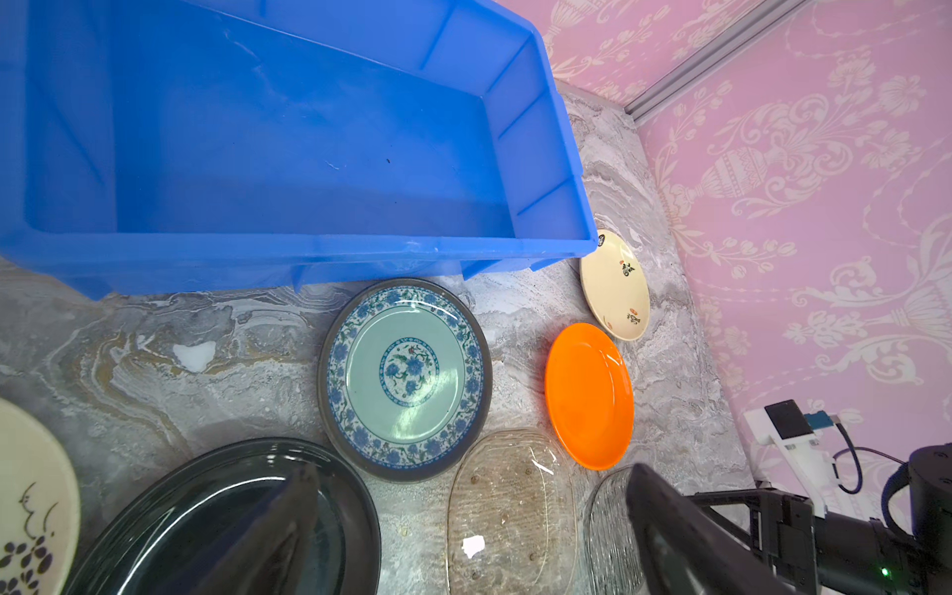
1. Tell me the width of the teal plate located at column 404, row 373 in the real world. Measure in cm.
I'd put it at 14.8 cm.
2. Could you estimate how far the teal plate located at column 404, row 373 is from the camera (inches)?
11.0 in.
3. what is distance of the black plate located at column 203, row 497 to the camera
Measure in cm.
The depth is 18.5 cm.
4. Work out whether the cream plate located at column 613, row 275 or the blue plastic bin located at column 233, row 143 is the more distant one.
The cream plate lies farther out.
